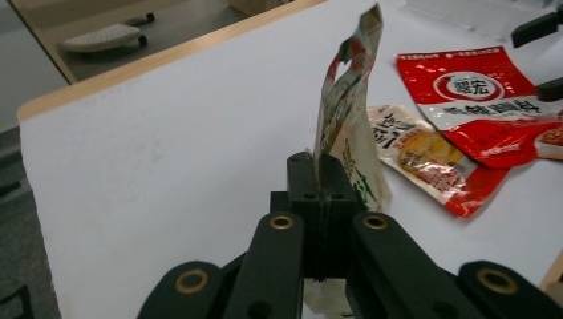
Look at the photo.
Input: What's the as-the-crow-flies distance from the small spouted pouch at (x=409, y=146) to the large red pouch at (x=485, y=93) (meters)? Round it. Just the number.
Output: 0.17
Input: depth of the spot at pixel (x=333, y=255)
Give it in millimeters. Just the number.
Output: 83
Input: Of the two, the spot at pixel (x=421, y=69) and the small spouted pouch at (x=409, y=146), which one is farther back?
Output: spot at pixel (x=421, y=69)
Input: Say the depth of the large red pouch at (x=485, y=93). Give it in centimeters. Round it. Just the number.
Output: 36
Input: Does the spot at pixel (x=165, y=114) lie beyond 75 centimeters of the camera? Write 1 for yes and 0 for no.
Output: 0
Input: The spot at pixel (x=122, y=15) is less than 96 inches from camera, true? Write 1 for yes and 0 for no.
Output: 1
